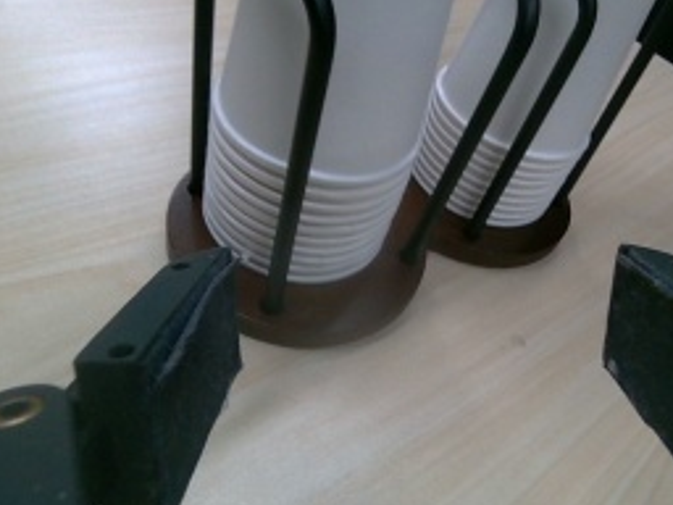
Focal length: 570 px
### Relative to the camera, is pixel (611, 203) nearer than pixel (43, 324)? Answer yes or no.
no

### camera to pixel (116, 345) distance pls
Round it.
Pixel (116, 345) sits 0.07 m from the camera.

### From the camera, how far is pixel (80, 261)? Round it.
By my estimate, pixel (80, 261) is 0.22 m from the camera.

### How far off is pixel (513, 487) from whoever took this picture? Round it.
Pixel (513, 487) has a depth from the camera of 0.19 m.

### camera to pixel (232, 495) distance pls
Round it.
The estimated depth of pixel (232, 495) from the camera is 0.17 m.

### Is pixel (553, 401) more than 0.5 m from where the picture was taken? Answer yes or no.
no

### how far between pixel (513, 487) and pixel (611, 203)
Round it.
As the crow flies, pixel (513, 487) to pixel (611, 203) is 0.20 m.

